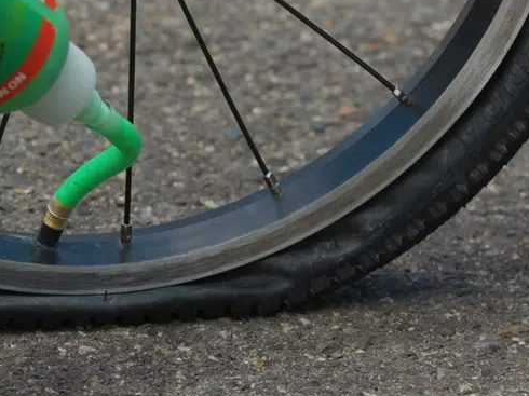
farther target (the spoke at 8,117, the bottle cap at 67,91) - the spoke
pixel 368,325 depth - 95.4 centimetres
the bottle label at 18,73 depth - 78.7 centimetres
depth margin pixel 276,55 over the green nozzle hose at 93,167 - 38.6 centimetres
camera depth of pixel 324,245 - 95.8 centimetres
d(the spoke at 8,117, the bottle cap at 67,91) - 17.5 centimetres
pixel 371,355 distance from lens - 92.8 centimetres
